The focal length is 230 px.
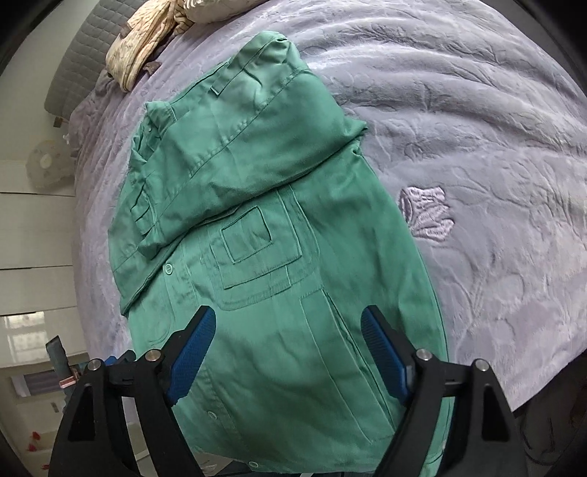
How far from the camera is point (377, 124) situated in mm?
180

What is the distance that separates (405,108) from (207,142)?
0.235 m

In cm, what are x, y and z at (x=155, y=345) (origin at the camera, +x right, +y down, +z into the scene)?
(-22.6, 16.2, 30.8)

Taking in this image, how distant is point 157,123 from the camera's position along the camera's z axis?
1.025 ft

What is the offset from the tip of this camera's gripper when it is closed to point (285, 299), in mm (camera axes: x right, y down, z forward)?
(-4, 11, 78)

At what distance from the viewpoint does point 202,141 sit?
25.9 cm

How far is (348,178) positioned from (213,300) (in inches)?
7.91

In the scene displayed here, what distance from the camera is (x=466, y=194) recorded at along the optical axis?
0.448 ft

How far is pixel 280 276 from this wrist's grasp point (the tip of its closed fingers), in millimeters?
86

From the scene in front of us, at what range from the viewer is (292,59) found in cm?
20.3

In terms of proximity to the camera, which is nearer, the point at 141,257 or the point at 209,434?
the point at 209,434

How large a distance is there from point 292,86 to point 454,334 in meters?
0.282

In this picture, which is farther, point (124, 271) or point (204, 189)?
point (124, 271)

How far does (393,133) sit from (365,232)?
99mm

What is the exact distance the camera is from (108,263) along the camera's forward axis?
46.0 cm

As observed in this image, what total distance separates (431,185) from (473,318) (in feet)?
0.367

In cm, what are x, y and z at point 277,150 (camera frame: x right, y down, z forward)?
(-1.1, -10.1, 21.8)

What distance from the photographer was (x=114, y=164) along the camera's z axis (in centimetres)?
46.1

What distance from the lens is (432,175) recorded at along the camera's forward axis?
153mm

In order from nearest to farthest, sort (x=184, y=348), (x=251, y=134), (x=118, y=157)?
(x=184, y=348) < (x=251, y=134) < (x=118, y=157)

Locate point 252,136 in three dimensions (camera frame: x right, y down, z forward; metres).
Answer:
(-0.041, -0.127, 0.231)

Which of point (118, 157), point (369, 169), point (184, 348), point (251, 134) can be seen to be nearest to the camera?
point (184, 348)

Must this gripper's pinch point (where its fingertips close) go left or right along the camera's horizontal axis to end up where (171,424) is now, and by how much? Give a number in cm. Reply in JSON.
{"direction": "left", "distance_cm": 3.3}

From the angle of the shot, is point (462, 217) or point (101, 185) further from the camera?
point (101, 185)

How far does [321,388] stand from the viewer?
173 mm

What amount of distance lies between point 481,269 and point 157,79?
73.5cm

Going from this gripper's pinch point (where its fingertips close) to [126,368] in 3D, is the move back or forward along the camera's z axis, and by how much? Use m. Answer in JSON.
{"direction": "back", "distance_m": 0.066}
